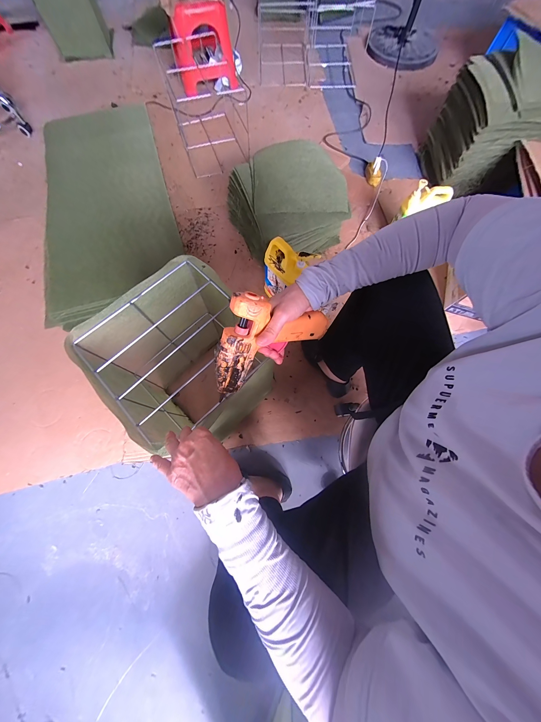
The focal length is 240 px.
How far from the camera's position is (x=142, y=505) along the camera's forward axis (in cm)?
73.1

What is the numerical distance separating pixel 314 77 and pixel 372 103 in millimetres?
397

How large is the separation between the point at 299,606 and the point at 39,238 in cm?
143.7

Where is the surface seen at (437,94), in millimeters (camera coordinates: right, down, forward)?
(915, -1462, 1310)

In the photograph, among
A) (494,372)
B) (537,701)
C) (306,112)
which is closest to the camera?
(537,701)

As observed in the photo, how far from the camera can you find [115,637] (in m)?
0.631

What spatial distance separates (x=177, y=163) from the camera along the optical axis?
115.3 cm

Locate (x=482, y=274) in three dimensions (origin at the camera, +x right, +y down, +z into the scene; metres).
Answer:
(0.240, -0.098, 0.270)

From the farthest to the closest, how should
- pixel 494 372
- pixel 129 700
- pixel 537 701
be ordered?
pixel 129 700 → pixel 494 372 → pixel 537 701

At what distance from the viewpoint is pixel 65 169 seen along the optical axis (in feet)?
3.461

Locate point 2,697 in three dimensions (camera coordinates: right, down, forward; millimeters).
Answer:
(-666, 838, 594)

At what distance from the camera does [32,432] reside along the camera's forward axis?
2.564 ft

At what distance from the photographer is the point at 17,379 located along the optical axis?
821 millimetres

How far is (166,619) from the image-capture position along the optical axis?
647mm

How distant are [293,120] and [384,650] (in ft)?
5.821

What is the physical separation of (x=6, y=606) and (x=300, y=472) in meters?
0.868

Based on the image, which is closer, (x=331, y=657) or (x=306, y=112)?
(x=331, y=657)

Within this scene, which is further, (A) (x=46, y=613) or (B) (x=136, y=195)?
(B) (x=136, y=195)

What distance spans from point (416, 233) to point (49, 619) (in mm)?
1202

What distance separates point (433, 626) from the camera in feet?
0.613

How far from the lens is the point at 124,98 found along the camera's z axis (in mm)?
1249

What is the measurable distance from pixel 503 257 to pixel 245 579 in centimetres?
42.2

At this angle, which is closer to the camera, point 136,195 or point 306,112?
point 136,195
